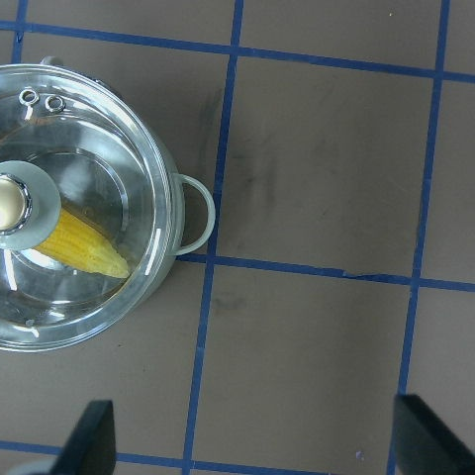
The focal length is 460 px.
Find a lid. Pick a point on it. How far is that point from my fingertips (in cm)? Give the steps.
Where the fingertips would meet: at (250, 406), depth ≈ 16.0 cm
Lid: at (19, 142), depth ≈ 44.6 cm
Forward = object depth - fingertip depth = 44.6 - 16.0 = 28.6 cm
Right of the fingertips ≈ -20.6 cm
Down from the fingertips ≈ -14.9 cm
Distance = √(forward² + right² + down²) = √(28.6² + (-20.6)² + (-14.9)²) = 38.3 cm
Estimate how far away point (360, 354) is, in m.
0.529
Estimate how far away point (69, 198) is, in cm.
46.1
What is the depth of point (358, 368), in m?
0.530
